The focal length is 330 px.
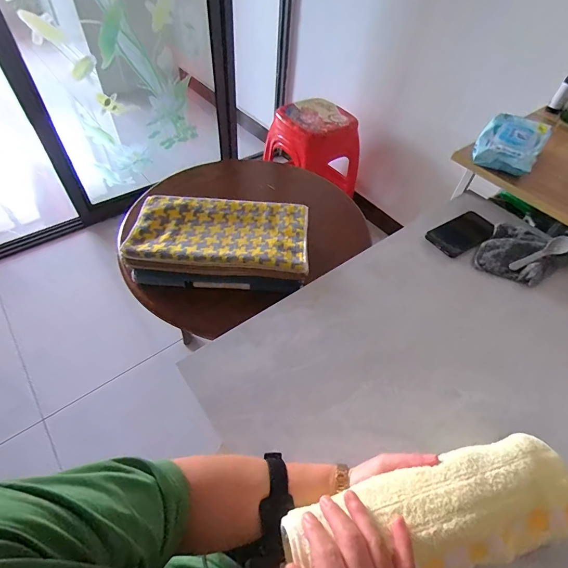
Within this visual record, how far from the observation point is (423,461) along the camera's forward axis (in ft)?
1.146

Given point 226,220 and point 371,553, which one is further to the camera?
point 226,220

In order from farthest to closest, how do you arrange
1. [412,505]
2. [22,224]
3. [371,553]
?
[22,224], [412,505], [371,553]

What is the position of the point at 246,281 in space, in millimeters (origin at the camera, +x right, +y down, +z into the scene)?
(-72, -5, 633)

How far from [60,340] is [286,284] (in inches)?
56.38

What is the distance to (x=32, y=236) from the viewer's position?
1226mm

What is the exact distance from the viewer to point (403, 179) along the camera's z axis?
4.569 feet

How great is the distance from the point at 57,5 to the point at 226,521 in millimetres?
1739

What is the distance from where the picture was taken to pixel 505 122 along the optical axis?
0.728 m

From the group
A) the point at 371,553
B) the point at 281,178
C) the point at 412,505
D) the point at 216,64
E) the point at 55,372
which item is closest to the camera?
the point at 371,553

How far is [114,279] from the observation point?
1.517 m

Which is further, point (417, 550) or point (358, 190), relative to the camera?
point (358, 190)

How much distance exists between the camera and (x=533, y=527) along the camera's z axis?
0.337m

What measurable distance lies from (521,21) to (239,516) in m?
1.472

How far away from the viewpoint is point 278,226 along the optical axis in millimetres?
664

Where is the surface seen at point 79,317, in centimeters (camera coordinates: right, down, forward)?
(-95.7, 15.5, 155.4)

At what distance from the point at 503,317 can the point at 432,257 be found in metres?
0.161

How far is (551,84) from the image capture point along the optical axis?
1.086 m

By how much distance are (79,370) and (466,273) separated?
1.785 m

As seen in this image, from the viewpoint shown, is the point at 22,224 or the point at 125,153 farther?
the point at 22,224

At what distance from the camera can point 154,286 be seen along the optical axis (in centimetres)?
62.9

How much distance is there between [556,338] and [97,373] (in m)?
1.889

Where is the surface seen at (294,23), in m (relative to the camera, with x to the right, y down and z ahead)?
(0.049, -1.197, 1.521)
